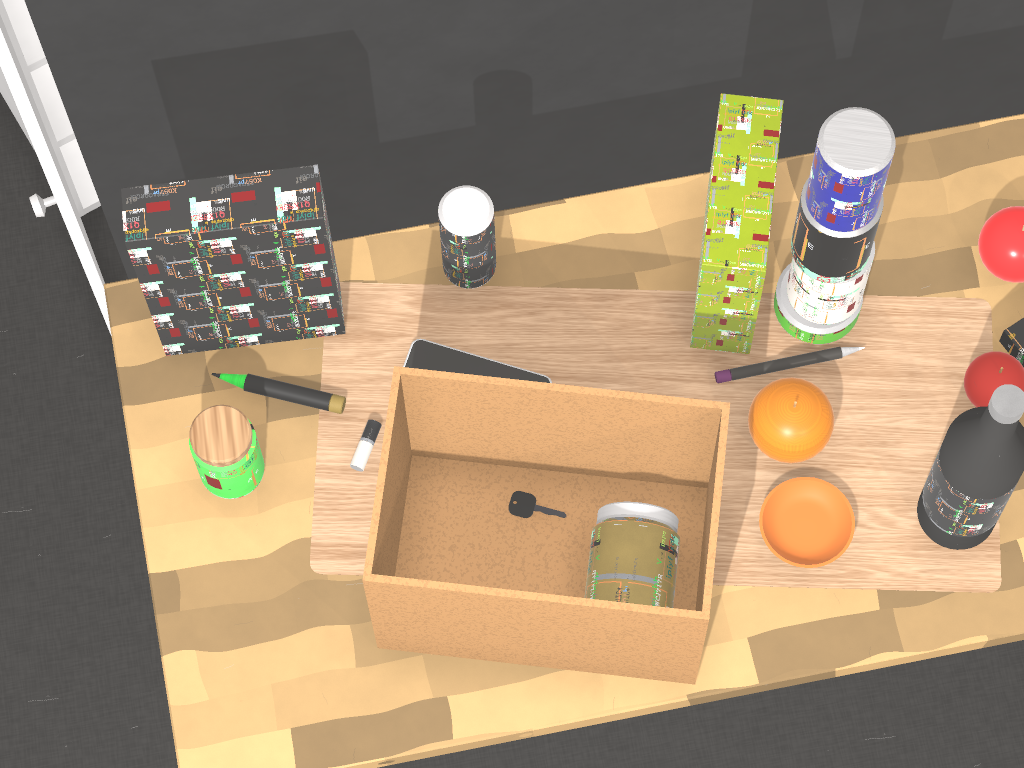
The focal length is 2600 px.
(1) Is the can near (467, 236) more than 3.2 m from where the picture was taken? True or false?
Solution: false
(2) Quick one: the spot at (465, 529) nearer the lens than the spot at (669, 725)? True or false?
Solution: true
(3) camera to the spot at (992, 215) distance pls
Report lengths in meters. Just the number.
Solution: 2.55
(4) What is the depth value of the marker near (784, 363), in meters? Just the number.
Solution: 2.54
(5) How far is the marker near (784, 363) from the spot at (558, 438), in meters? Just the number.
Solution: 0.26
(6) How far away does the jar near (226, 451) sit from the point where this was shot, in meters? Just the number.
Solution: 2.41
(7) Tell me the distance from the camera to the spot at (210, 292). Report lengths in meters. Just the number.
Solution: 2.43
